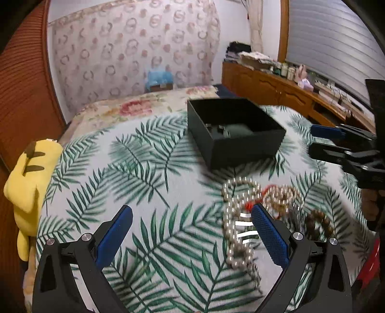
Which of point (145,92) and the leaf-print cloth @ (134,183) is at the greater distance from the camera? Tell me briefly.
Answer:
My answer is point (145,92).
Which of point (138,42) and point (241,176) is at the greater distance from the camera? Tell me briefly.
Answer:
My answer is point (138,42).
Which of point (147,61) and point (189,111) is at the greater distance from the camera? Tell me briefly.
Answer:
My answer is point (147,61).
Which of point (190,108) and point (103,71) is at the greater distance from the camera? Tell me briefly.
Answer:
My answer is point (103,71).
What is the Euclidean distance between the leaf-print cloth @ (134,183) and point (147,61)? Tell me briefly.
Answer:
About 2.001 m, straight-line.
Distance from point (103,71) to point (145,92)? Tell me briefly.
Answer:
roughly 0.695 m
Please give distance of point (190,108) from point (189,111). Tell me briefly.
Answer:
They're about 0.012 m apart.
